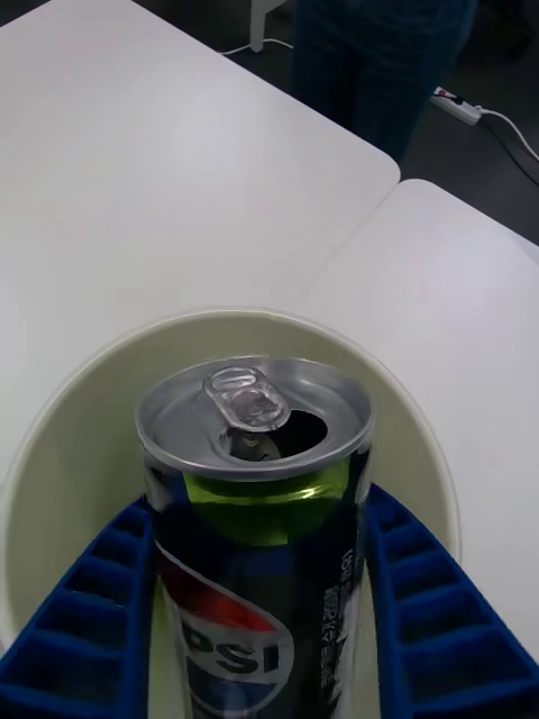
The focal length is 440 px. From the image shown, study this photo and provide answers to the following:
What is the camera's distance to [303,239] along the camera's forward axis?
537 mm

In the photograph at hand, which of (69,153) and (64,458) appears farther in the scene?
(69,153)

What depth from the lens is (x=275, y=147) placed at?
0.59 meters

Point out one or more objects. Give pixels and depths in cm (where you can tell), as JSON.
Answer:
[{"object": "can", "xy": [258, 506]}, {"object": "green bin", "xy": [67, 449], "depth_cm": 22.9}]

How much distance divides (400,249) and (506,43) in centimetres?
215.2

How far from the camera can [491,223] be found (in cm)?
57.2

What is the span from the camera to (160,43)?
0.65 meters

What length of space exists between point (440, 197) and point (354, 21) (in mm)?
458

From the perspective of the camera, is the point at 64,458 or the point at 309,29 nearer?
the point at 64,458

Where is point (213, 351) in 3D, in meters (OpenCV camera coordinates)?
(-0.031, -0.006, 0.255)

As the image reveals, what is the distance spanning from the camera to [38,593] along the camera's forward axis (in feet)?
0.64

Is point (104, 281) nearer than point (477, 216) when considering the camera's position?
Yes

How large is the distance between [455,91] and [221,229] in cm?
184.6

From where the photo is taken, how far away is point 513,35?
6.516 ft

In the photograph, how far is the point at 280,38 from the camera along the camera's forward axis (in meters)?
1.88

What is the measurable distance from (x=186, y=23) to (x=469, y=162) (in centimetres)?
133.5

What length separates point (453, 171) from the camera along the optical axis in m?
1.69

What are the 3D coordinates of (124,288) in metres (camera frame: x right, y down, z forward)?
(-0.161, -0.082, 0.491)
